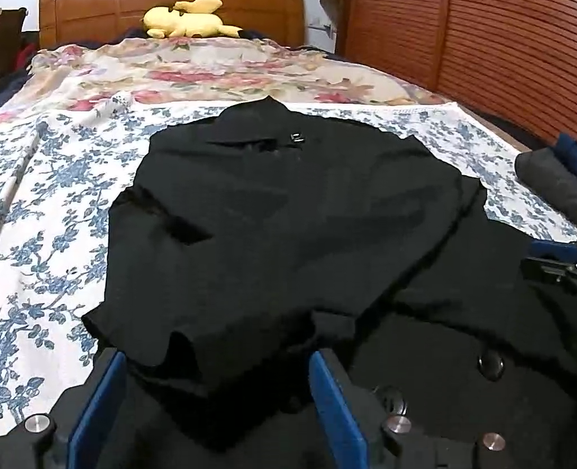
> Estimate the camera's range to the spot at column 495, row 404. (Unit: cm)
The spot at column 495, row 404 sits about 16.4cm away.
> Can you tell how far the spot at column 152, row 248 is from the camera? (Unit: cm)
The camera is 23.7cm from the spot at column 152, row 248.
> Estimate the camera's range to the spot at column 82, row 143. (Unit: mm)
I'd estimate 431mm.
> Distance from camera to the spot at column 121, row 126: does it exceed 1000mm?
no
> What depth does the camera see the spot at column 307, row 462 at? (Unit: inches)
Looks like 5.1in.
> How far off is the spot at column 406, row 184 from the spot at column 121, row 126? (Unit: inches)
~16.7in
